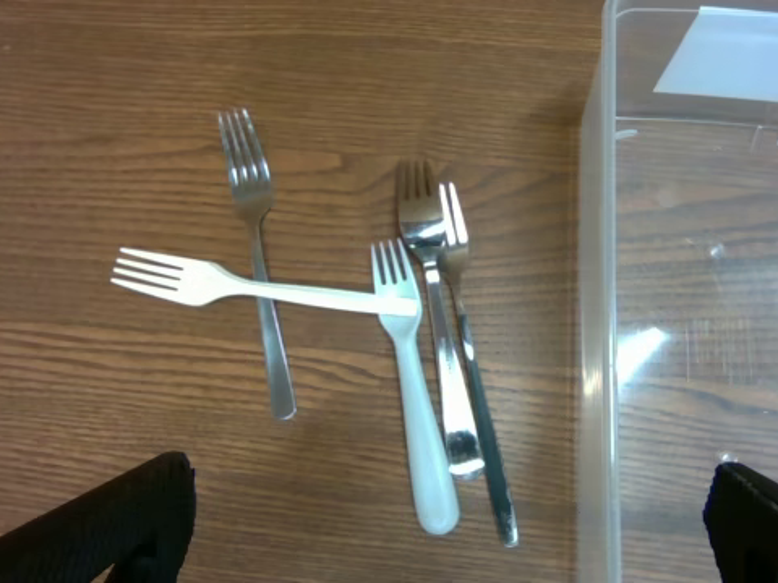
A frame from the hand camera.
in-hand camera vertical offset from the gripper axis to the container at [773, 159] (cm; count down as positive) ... -0.3
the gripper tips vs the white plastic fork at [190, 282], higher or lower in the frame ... lower
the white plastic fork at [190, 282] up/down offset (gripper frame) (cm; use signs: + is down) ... 5.6
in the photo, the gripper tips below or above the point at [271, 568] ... above
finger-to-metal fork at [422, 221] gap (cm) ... 22.6
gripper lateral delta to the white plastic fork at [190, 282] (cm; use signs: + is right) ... -15.3
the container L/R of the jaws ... right
